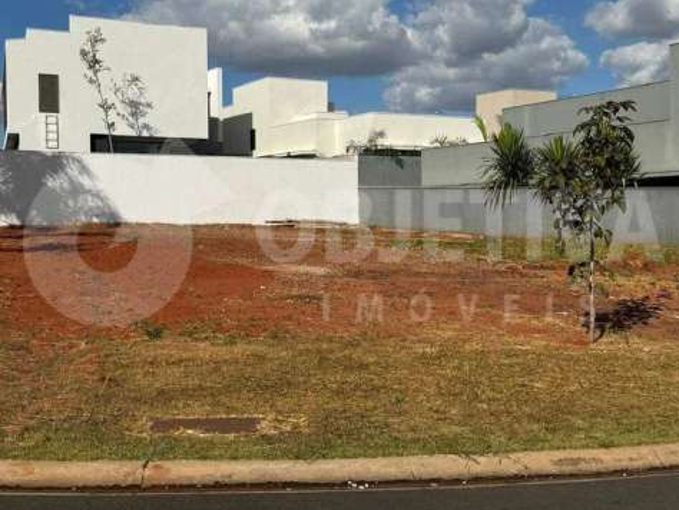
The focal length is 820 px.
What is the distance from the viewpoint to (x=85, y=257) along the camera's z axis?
19.7 metres

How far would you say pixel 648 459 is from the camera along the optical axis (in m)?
6.03

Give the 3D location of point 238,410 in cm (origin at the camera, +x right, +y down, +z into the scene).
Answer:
(-86, 132, 704)

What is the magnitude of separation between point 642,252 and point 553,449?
17.6 m

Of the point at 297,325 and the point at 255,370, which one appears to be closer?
the point at 255,370

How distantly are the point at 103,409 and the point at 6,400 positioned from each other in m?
0.91

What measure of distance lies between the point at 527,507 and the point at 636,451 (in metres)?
1.41

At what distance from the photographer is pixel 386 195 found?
35486 mm

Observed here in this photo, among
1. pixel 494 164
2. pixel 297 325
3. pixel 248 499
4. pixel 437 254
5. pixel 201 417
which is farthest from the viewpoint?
pixel 494 164

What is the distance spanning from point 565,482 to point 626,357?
172 inches

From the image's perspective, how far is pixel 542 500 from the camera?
17.3ft

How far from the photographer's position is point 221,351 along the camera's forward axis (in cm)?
944

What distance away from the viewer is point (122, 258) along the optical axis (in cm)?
1960

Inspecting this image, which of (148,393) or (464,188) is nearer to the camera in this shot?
(148,393)

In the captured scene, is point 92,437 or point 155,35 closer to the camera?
point 92,437

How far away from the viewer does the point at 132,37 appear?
1662 inches

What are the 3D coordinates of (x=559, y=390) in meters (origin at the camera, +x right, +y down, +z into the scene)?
(2.12, 1.31, 7.94)

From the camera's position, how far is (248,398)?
7.40 meters

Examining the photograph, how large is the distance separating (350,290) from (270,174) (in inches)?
782

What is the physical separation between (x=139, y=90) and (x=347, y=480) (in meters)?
39.8

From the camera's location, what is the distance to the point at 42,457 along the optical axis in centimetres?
561

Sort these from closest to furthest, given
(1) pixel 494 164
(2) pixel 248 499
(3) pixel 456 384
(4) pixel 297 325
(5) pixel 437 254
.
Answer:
(2) pixel 248 499, (3) pixel 456 384, (4) pixel 297 325, (5) pixel 437 254, (1) pixel 494 164

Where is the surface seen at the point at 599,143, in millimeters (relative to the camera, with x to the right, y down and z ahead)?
(3189, -1362, 9983)
